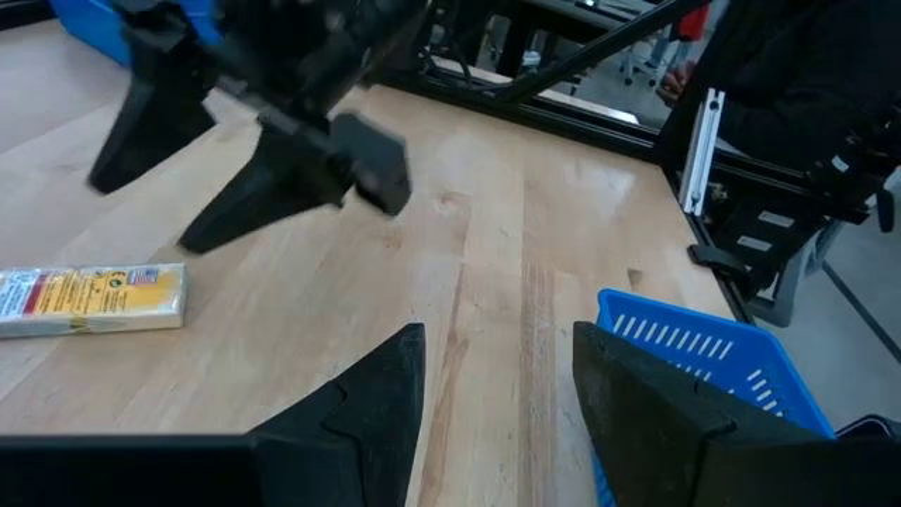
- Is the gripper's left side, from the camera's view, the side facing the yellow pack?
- Yes.
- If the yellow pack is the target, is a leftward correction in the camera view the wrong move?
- No.
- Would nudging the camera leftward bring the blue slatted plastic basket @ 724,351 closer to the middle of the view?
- No.
